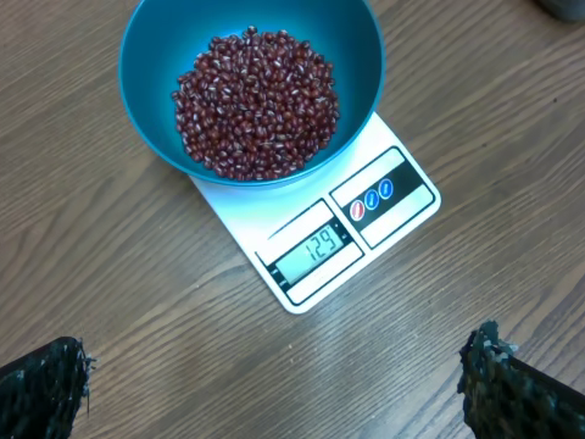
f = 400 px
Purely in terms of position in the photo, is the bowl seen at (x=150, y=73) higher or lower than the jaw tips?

higher

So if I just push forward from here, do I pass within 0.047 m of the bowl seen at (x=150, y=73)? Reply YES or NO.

NO

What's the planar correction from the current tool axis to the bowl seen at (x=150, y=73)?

left: 8.9 cm, then up: 4.3 cm

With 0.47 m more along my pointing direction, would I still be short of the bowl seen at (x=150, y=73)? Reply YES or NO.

NO

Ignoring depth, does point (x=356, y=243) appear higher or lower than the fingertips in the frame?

higher

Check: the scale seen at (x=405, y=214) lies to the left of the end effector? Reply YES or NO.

NO

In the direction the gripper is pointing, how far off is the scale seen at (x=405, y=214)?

about 21.1 cm

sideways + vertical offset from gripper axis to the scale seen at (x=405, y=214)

right: 10.0 cm, then down: 6.0 cm

